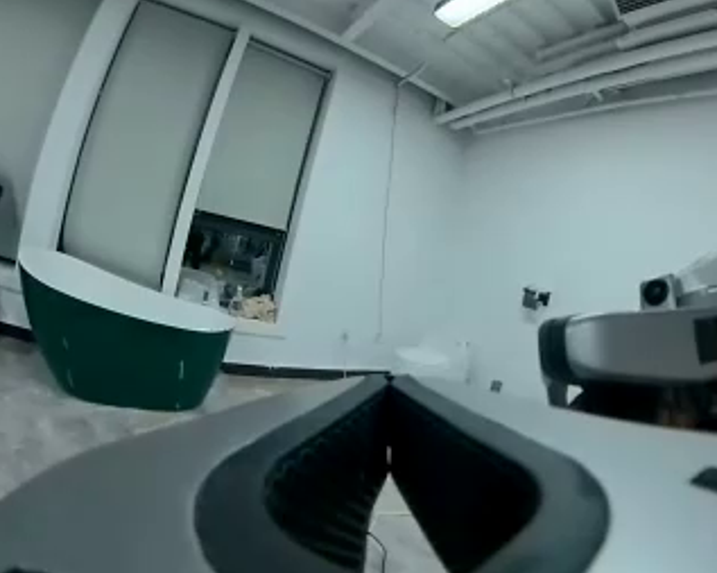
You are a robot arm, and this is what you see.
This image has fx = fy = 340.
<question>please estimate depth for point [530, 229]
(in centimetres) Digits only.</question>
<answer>243.4</answer>
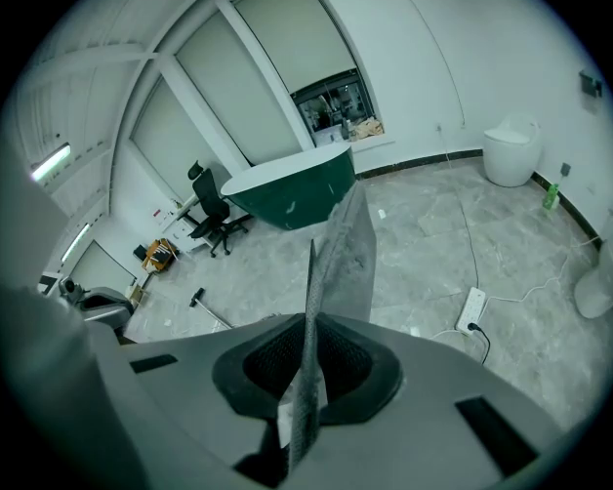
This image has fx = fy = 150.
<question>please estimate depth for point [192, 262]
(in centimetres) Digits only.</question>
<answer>230.3</answer>
